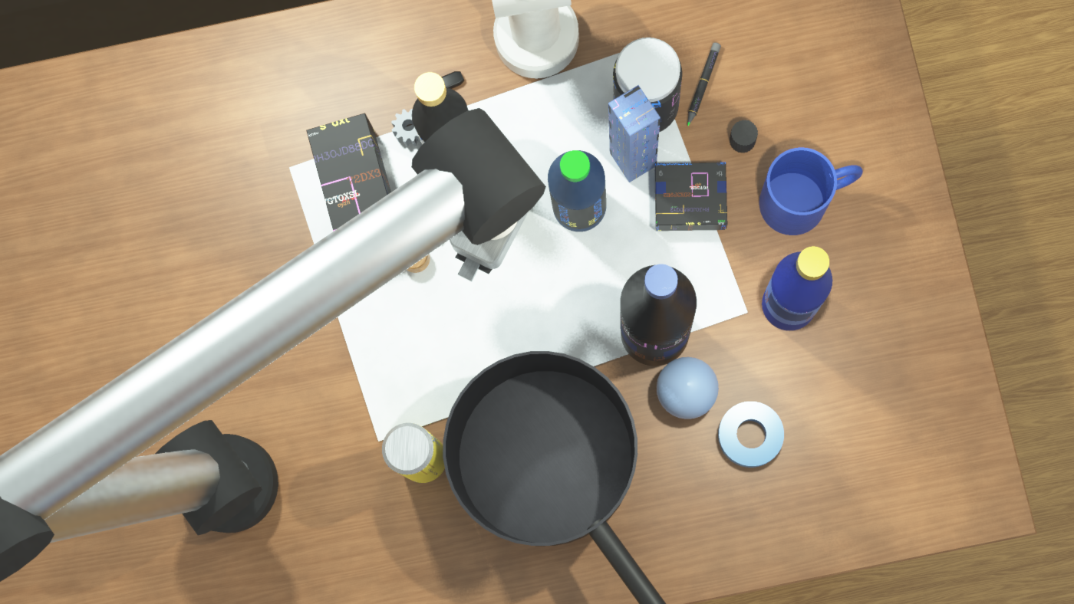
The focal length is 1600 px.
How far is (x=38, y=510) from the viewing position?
1.249 m

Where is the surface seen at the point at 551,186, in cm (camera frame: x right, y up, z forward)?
(1.5, 12.1, 166.9)

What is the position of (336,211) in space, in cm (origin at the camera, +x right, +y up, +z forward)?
(-21.9, 9.8, 174.1)

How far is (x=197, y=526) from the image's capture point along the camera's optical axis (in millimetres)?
1615

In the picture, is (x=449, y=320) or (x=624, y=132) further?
(x=449, y=320)

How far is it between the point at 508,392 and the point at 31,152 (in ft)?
2.036

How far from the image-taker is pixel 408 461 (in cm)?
162.1

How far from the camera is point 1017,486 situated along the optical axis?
1.716m

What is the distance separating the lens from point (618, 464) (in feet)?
5.697

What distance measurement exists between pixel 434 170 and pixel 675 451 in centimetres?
52.7

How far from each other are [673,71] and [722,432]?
1.281 feet

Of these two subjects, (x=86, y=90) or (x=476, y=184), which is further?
(x=86, y=90)

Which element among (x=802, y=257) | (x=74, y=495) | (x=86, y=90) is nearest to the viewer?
(x=74, y=495)

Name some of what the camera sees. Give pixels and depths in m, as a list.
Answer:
- ball (687, 388): 1.687 m
- bottle (657, 314): 1.537 m

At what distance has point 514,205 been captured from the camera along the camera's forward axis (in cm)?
136.6

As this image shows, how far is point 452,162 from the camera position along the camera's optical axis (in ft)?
4.439

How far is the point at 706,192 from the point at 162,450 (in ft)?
2.115

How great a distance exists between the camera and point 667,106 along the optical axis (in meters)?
1.715
